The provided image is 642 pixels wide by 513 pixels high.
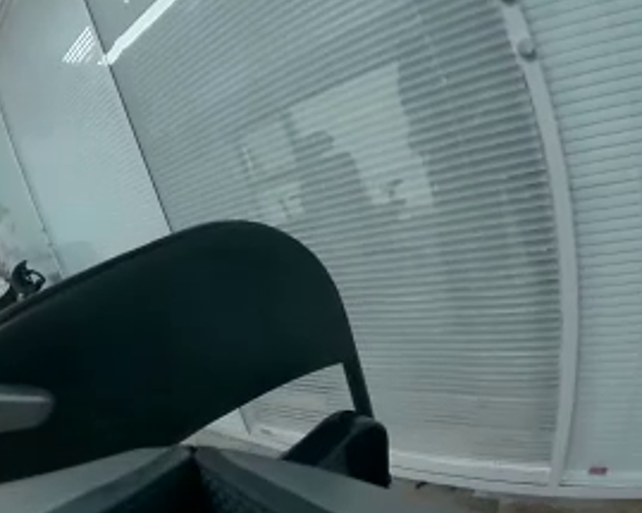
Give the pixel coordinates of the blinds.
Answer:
(593, 77)

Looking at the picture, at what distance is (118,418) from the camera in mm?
243

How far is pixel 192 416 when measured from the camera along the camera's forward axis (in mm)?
294

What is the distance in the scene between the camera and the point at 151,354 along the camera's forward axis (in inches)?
10.56

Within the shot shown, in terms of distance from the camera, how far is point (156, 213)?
134.4 centimetres

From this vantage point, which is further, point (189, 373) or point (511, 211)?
point (511, 211)

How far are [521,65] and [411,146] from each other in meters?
0.304

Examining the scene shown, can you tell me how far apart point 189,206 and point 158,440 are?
1082 millimetres

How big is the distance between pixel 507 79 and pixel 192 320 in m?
0.821

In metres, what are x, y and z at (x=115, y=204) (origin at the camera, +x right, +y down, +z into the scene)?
(-0.911, -0.252, 1.440)

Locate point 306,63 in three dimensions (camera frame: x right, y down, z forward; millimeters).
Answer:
(-17, -506, 905)

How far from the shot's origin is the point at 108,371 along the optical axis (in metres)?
0.240

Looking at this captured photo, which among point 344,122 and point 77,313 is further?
point 344,122

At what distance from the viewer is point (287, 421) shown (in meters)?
1.403

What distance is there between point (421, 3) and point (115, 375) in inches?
36.66

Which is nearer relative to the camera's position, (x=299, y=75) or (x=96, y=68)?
(x=299, y=75)

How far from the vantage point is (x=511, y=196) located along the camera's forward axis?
83.4 cm

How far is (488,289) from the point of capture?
3.038 feet
